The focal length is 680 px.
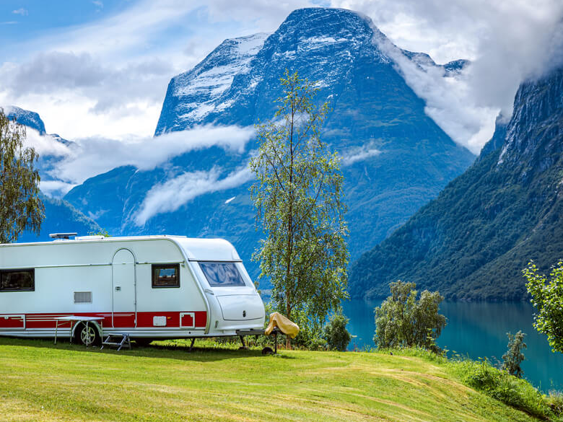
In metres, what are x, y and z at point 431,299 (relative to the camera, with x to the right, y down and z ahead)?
(16.47, 9.68, 74.00)

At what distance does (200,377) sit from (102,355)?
405 centimetres

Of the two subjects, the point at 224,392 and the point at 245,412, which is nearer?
the point at 245,412

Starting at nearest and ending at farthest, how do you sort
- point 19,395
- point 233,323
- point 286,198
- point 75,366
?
1. point 19,395
2. point 75,366
3. point 233,323
4. point 286,198

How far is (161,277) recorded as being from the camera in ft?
60.4

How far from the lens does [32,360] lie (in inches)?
614

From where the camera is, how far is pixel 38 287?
19.7 meters

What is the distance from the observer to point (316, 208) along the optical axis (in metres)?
28.2

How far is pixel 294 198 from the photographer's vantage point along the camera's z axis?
28103 mm

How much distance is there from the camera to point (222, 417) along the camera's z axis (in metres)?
9.55

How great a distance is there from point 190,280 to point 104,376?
17.4ft

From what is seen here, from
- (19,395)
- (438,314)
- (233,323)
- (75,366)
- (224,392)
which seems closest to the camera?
(19,395)

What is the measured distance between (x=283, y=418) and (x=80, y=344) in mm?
10810

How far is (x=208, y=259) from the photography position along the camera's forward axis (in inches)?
738

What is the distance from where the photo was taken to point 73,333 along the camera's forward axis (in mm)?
19344

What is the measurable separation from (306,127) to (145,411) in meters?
21.3

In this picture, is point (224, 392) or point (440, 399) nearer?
point (224, 392)

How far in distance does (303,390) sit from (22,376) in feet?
17.3

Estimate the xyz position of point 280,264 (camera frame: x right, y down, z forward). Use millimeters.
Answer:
(-44, 2235, 28219)

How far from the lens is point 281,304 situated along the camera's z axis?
93.4 feet

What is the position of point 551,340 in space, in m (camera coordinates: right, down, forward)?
(7.59, 3.64, 18.91)

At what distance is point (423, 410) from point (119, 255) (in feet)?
31.0

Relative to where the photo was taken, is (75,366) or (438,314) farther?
(438,314)
